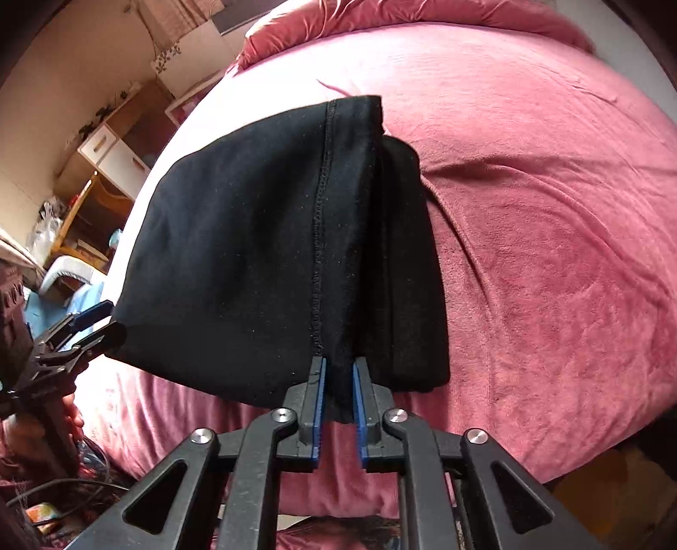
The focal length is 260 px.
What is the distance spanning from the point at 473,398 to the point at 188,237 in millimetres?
218

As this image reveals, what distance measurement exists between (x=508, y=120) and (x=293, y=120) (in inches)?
8.99

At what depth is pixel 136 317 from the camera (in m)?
0.163

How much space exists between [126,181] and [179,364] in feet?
5.199

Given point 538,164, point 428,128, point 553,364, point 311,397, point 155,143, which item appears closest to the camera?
point 311,397

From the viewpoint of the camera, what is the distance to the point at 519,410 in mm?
105

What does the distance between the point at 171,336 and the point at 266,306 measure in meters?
0.078

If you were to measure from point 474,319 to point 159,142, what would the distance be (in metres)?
2.227

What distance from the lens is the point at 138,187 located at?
1.188m

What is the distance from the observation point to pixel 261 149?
0.545 feet

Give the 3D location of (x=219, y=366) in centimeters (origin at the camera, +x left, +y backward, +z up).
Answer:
(7.1, -14.0, -5.4)

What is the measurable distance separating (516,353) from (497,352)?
0.040 feet

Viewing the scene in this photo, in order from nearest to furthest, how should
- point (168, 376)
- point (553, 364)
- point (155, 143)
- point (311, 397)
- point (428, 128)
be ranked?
point (311, 397), point (553, 364), point (168, 376), point (428, 128), point (155, 143)

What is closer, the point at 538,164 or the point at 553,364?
the point at 553,364

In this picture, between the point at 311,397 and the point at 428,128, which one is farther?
the point at 428,128

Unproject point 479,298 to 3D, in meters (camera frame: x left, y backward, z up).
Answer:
(-0.085, -0.143, -0.013)

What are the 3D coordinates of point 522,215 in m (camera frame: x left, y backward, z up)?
(-0.136, -0.158, 0.047)

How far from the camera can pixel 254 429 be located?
64mm

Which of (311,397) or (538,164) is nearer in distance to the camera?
(311,397)

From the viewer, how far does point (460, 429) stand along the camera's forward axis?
4.44 inches

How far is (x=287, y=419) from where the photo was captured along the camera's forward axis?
71 mm

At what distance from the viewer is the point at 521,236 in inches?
5.94

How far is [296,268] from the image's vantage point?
14.2 centimetres
